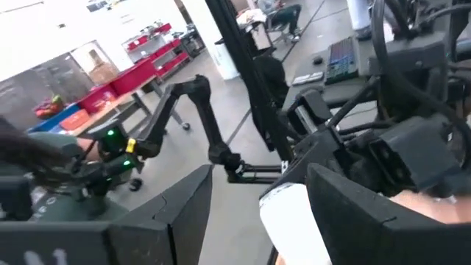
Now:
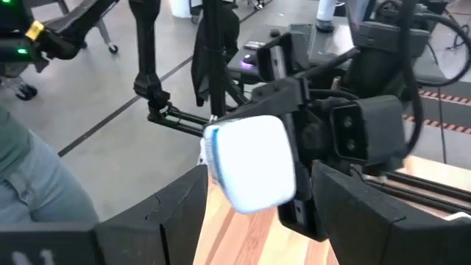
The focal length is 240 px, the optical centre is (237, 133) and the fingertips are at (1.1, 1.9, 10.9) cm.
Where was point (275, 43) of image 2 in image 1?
[297, 104]
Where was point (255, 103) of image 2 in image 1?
[299, 159]
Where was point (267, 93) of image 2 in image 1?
[305, 148]
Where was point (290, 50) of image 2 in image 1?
[309, 108]
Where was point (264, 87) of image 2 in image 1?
[301, 144]
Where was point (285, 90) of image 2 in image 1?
[316, 144]
